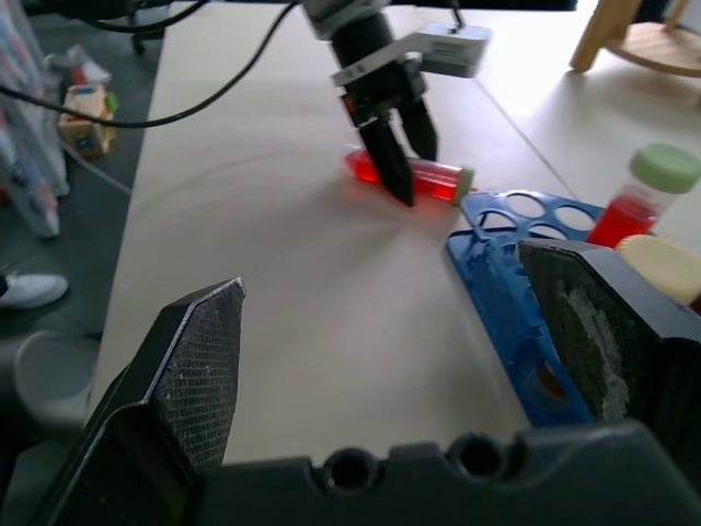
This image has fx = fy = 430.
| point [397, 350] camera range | 10.6 in |
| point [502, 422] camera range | 9.6 in |
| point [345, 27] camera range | 11.6 in |
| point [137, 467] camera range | 2.4 in |
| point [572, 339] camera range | 3.2 in |
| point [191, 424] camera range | 2.7 in |
